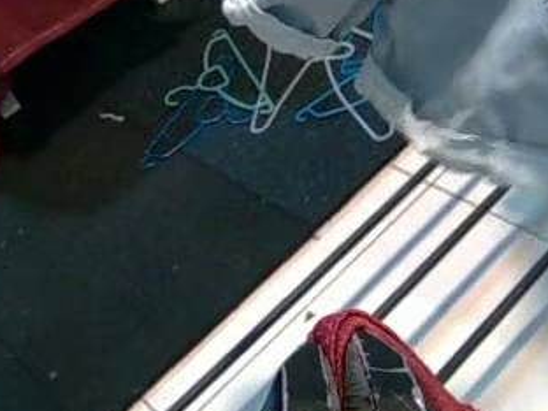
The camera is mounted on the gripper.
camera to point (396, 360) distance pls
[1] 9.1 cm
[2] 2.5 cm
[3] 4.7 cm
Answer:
1
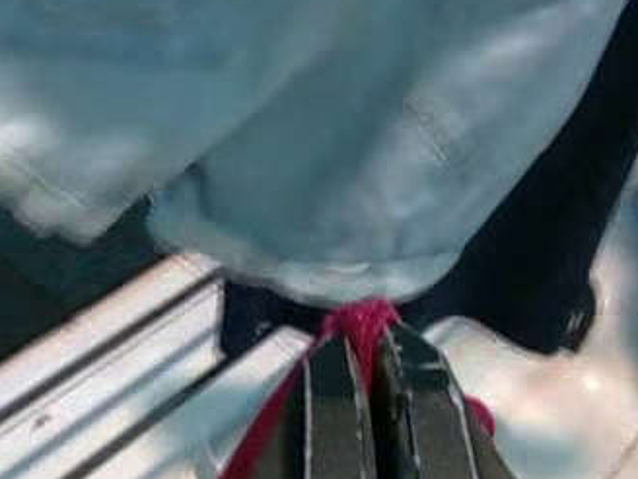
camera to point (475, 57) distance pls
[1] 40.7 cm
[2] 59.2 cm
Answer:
1
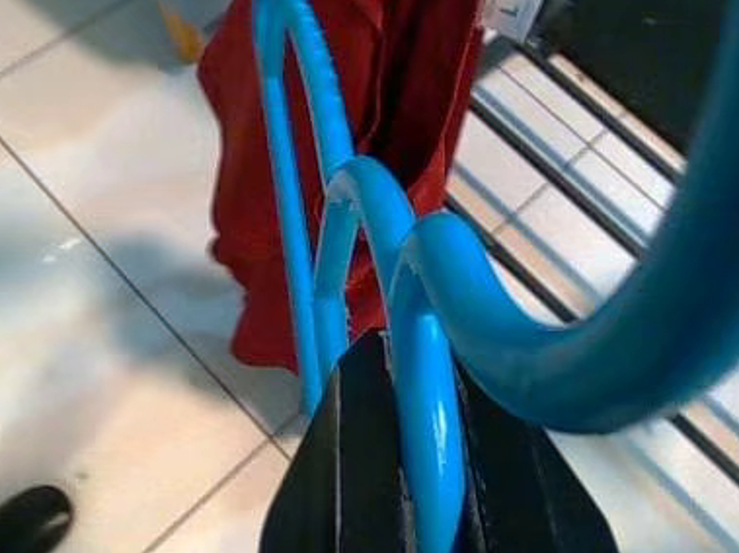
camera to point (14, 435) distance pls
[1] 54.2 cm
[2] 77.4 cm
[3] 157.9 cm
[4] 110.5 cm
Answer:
2
